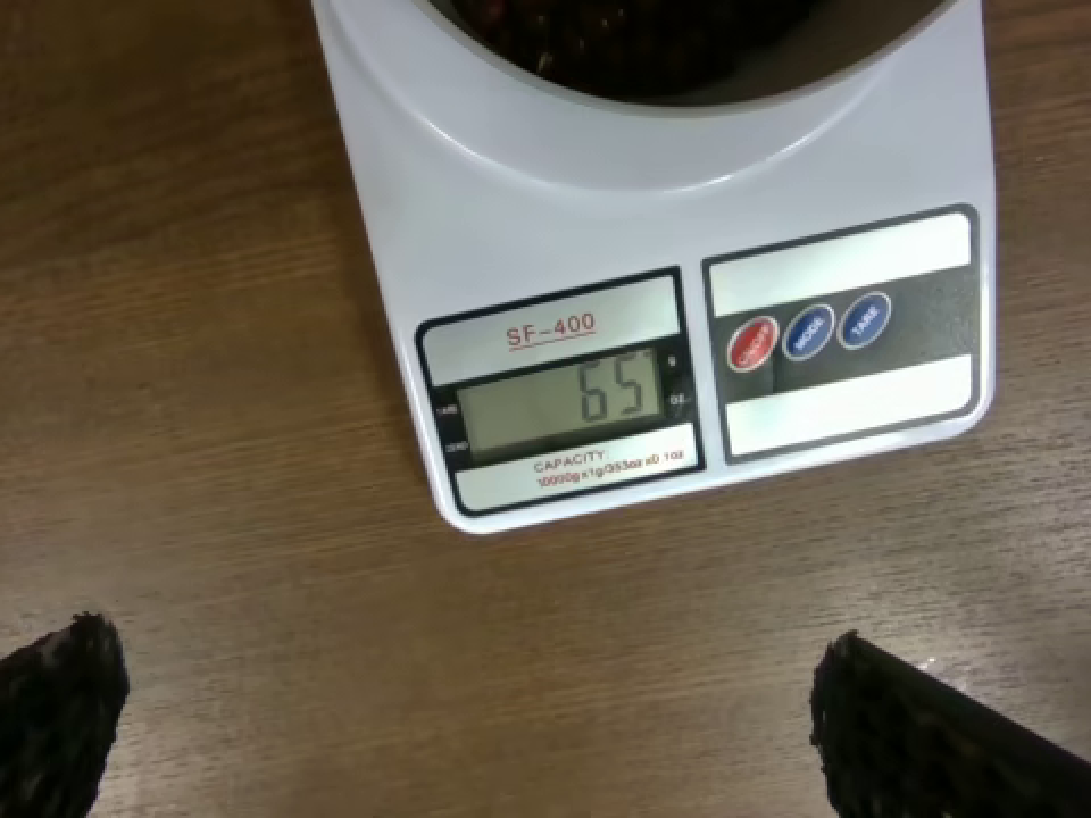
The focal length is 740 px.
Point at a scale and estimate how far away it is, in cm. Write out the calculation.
Location: (687, 273)
Edges: (378, 268), (994, 221)
Apparent size = sqrt((994 - 378)^2 + (268 - 221)^2) = 618 px
Actual size: about 15.3 cm
Depth = focal length * actual size / apparent size = 740 * 15.3 / 618 = 18.3 cm
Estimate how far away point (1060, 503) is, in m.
0.215
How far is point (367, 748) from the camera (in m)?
0.235
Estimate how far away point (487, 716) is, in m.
0.232
